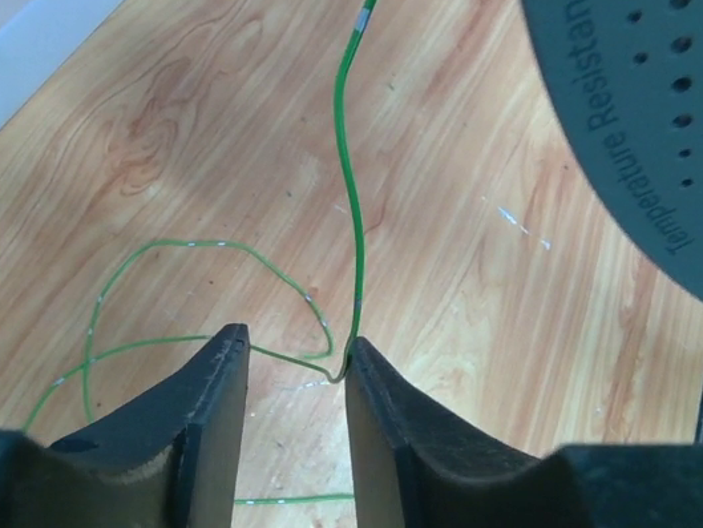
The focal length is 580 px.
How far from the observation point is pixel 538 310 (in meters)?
0.347

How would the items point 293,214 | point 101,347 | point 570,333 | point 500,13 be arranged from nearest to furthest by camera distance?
point 101,347
point 293,214
point 570,333
point 500,13

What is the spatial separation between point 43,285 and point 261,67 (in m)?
0.160

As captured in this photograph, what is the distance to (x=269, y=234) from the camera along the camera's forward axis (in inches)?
10.95

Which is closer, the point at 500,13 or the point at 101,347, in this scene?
the point at 101,347

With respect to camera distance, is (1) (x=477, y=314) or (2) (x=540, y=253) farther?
(2) (x=540, y=253)

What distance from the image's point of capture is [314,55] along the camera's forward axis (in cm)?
32.5

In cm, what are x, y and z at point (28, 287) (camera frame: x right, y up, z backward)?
(-13.0, -1.0, -22.0)

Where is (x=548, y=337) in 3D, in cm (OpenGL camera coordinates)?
(11.4, -4.3, -34.5)

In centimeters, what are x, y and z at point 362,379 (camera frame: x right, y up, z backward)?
(0.2, -2.4, -12.2)

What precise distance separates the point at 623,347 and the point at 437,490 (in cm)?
35.1

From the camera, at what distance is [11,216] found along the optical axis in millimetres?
224

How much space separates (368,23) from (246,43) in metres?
0.086

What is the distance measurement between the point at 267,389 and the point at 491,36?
0.948ft

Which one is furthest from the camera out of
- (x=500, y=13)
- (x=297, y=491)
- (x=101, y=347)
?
(x=500, y=13)

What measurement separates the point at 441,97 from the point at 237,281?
18.4cm

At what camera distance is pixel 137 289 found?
0.789 ft

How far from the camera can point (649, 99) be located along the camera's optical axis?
0.064 meters

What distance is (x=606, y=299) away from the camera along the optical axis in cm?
37.7

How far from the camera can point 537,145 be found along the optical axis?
0.391 m

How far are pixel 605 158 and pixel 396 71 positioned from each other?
299 millimetres

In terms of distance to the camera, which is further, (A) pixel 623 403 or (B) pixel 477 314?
(A) pixel 623 403

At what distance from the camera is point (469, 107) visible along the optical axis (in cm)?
37.1
